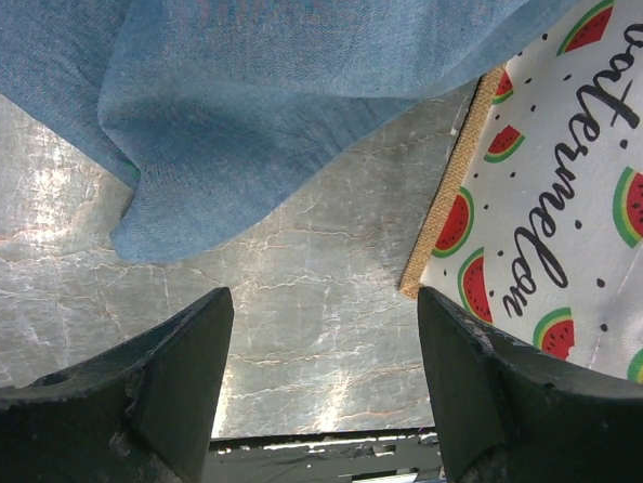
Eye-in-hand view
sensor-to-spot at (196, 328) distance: 0.107 m.
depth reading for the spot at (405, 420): 0.352 m.
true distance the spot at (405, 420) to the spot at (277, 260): 0.197 m.
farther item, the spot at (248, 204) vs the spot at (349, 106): The spot at (349, 106).
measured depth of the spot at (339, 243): 0.262 m.
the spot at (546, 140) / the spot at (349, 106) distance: 0.102 m.
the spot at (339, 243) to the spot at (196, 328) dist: 0.162 m.
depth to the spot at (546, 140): 0.208 m.
